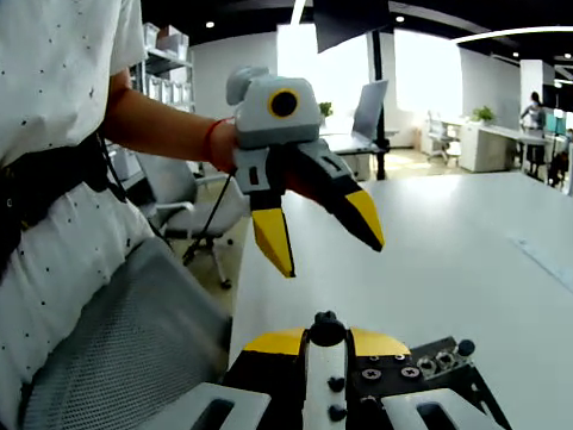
Operator: Which is nearer to the camera, would you say: the dark stopper at 325,328 or the spot at pixel 205,275? Use a full sentence.
Robot: Out of the dark stopper at 325,328 and the spot at pixel 205,275, closest to the camera is the dark stopper at 325,328.
Operator: The spot at pixel 199,151 — depth? Use a full sentence.
Robot: Measured from the camera, the spot at pixel 199,151 is 30.8 centimeters away.
Operator: I'm wondering how far the spot at pixel 446,344 is from the spot at pixel 213,24. Use a full sentence.
Robot: The spot at pixel 213,24 and the spot at pixel 446,344 are 467.9 centimeters apart.
